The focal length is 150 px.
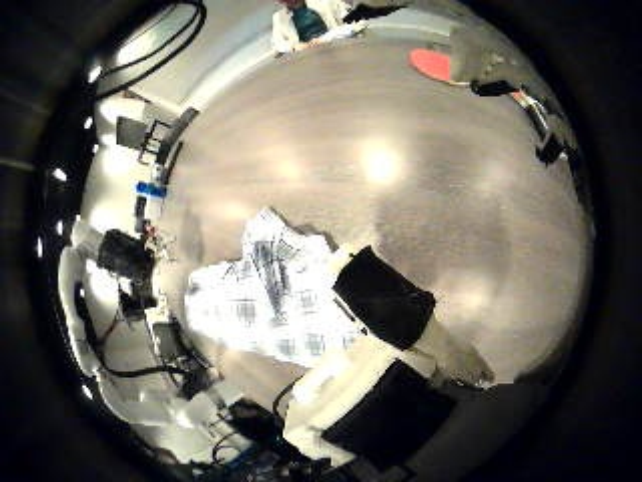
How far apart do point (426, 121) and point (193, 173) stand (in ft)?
2.521

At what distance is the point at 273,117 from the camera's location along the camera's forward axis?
1.017 ft

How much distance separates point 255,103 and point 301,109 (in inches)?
9.16

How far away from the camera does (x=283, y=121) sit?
0.292 metres

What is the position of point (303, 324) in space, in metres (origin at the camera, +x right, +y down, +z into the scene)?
(-0.017, 0.128, 0.203)

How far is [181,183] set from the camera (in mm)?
567

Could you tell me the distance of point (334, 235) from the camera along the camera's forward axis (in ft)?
0.725

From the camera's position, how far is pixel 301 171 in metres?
0.255

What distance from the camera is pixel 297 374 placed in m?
0.225

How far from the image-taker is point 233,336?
0.260 metres

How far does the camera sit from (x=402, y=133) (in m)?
0.186

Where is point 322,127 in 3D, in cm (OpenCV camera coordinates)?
(1.2, -20.7, 24.7)

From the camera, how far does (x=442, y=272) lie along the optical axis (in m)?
0.154

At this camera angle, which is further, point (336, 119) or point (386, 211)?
point (336, 119)

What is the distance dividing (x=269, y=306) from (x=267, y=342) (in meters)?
0.094

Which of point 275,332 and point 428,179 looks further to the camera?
point 275,332

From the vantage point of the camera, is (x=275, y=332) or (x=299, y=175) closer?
(x=275, y=332)

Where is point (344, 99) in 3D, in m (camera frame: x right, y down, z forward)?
(0.057, -0.275, 0.233)

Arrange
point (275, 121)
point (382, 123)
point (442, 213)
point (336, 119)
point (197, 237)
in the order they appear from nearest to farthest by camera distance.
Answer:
1. point (442, 213)
2. point (382, 123)
3. point (336, 119)
4. point (275, 121)
5. point (197, 237)

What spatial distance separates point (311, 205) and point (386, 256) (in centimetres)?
13.5

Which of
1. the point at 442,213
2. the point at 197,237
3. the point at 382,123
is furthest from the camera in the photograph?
the point at 197,237

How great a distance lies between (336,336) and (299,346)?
67 mm

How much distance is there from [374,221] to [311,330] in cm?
17.7
